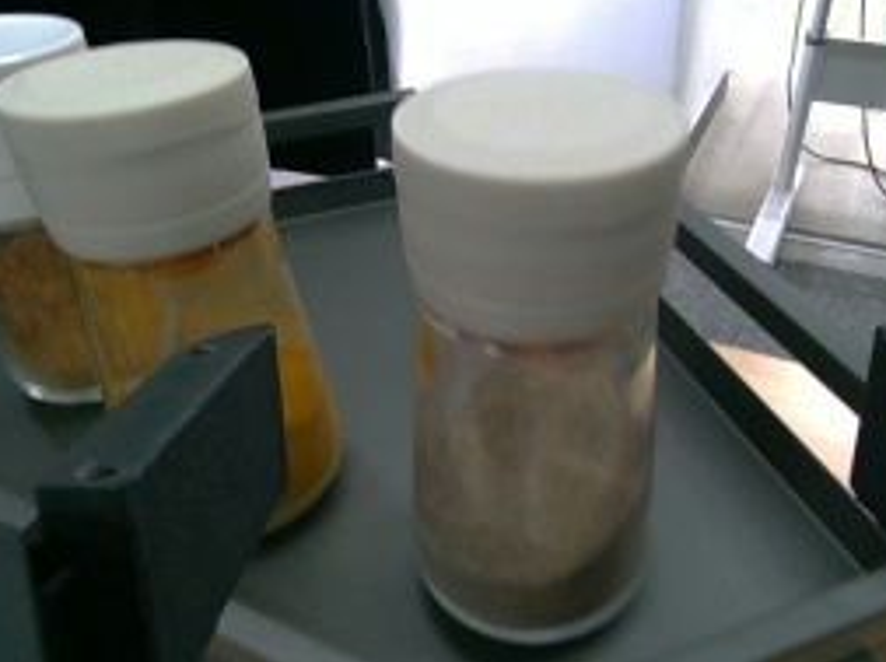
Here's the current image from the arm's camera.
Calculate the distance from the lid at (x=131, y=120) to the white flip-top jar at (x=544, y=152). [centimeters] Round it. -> 9
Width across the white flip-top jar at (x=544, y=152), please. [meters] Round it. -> 0.05
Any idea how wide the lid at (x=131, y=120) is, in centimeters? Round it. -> 5
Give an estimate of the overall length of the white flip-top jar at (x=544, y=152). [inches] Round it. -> 5
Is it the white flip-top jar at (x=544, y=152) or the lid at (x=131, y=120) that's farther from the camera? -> lid
